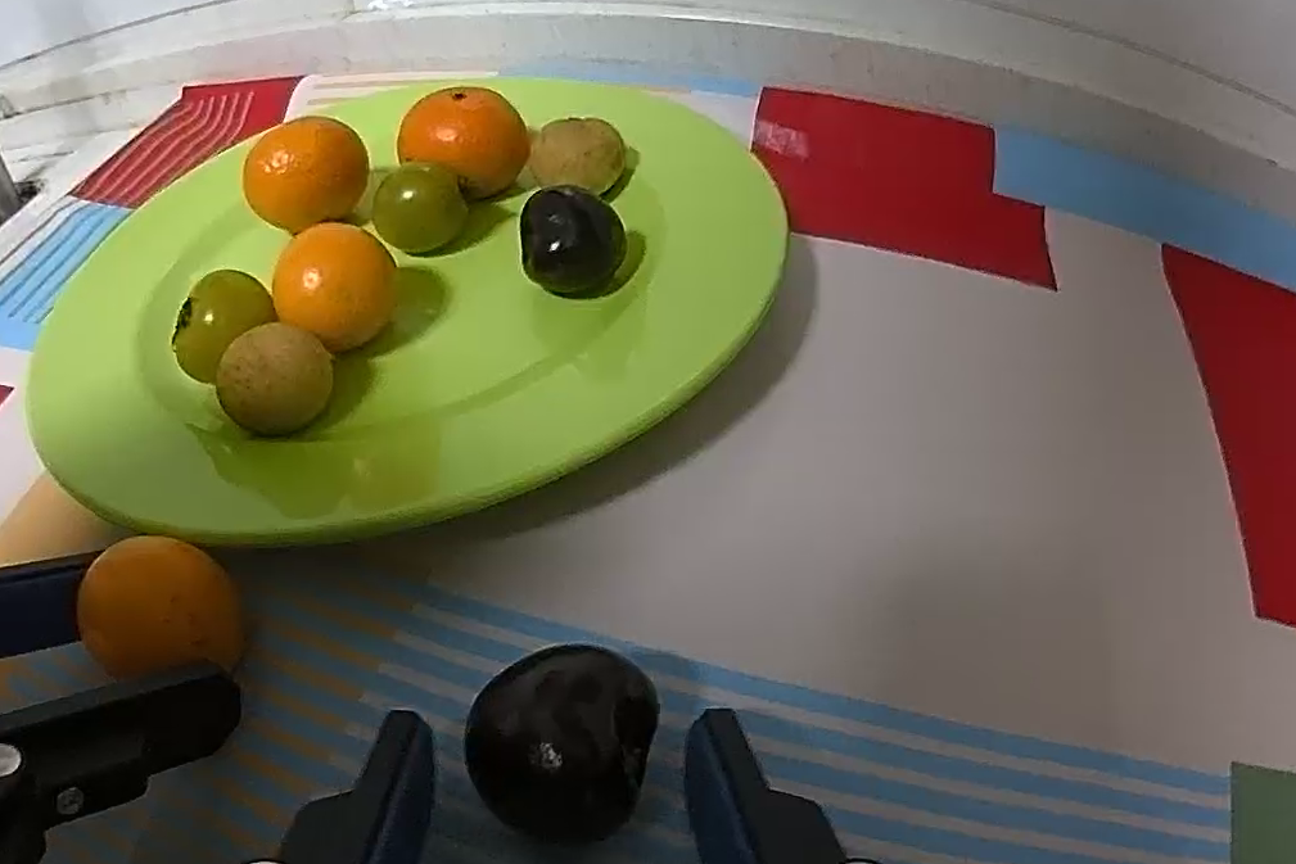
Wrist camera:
estimated width of the dark round fruit located at (x=558, y=733) (centimetres)	2.7
the dark round fruit located at (x=558, y=733) range from camera (centimetres)	10.5
farthest of the green plate and the orange fruit located at (x=307, y=171)	orange fruit
